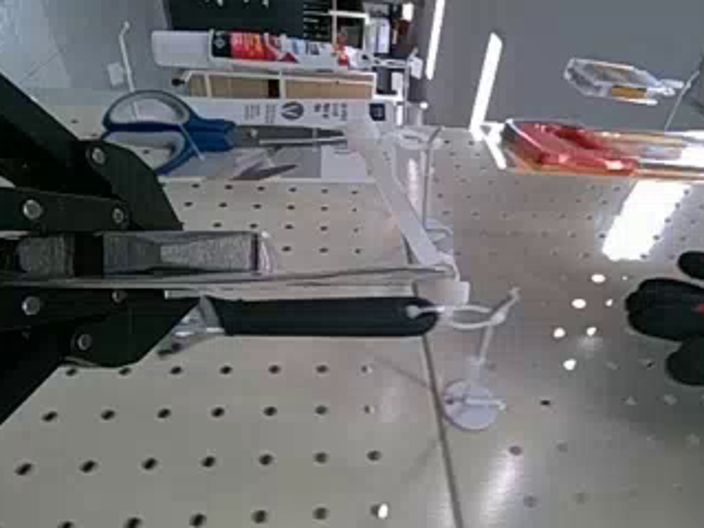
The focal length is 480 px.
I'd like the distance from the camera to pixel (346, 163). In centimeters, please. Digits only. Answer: 33.7
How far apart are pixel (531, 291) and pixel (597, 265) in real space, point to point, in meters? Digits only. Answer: 0.078
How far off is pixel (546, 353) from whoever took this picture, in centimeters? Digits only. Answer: 31.9
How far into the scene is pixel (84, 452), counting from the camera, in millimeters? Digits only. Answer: 256
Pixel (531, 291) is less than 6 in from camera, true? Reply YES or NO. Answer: NO
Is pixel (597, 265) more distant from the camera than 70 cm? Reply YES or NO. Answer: NO
